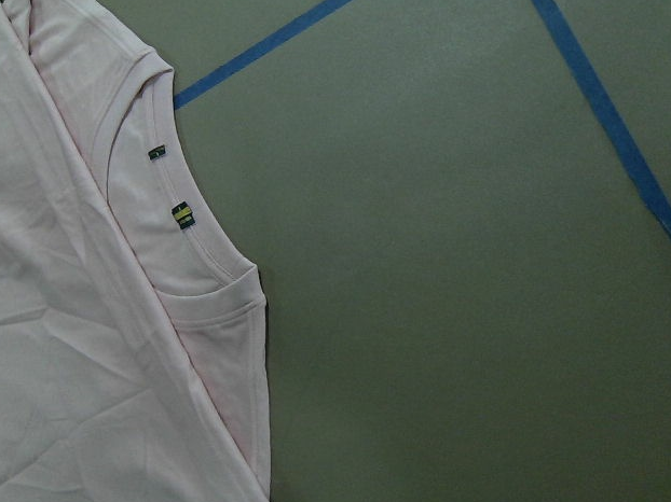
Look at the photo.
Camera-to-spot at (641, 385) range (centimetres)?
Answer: ~24.0 cm.
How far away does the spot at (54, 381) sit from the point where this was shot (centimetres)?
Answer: ~34.9 cm.
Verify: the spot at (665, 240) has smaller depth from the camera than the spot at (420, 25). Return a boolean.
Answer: True
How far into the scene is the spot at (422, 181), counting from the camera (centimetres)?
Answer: ~28.2 cm.
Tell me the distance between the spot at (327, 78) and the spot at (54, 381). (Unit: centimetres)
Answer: ~27.9 cm.
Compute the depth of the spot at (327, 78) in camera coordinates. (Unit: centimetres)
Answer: ~30.5 cm.
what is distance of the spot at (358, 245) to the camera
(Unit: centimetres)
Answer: ~29.0 cm.
